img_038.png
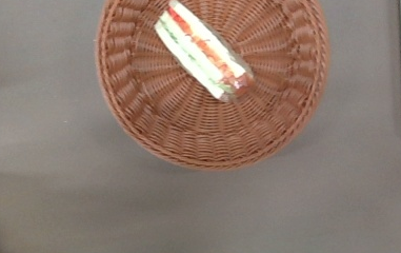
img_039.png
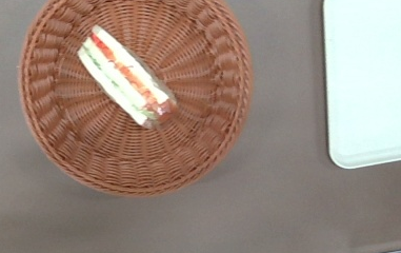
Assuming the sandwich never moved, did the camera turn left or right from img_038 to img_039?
right
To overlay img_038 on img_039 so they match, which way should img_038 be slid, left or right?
left
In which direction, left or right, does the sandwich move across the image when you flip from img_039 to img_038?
right
